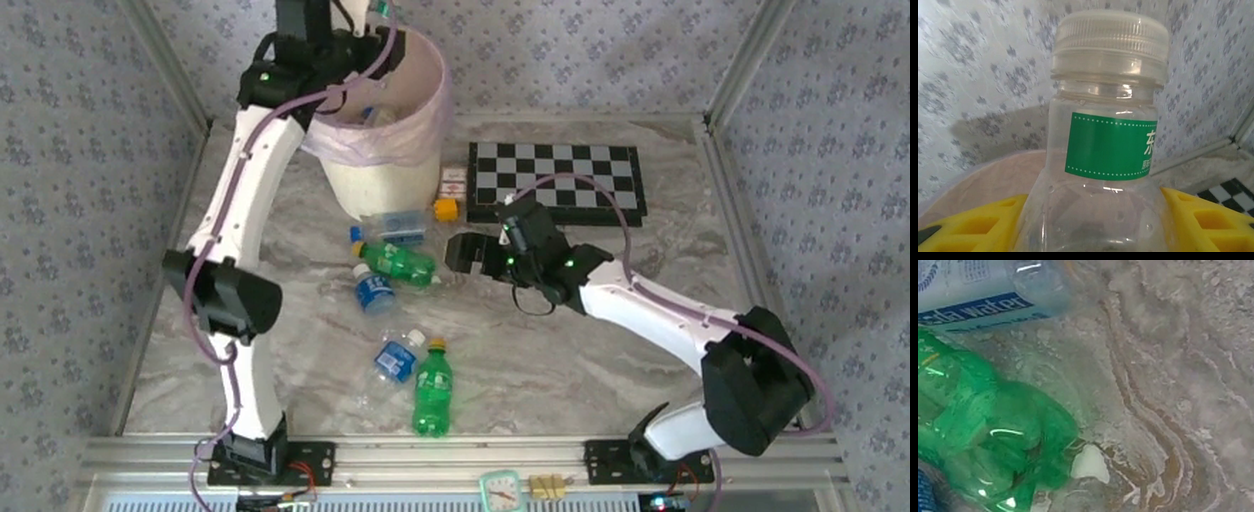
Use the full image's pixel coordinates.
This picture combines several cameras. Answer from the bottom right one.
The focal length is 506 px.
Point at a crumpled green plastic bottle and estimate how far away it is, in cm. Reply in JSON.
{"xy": [974, 421], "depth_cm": 21.7}
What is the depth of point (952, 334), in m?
0.313
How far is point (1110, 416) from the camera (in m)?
0.244
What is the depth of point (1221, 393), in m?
0.216
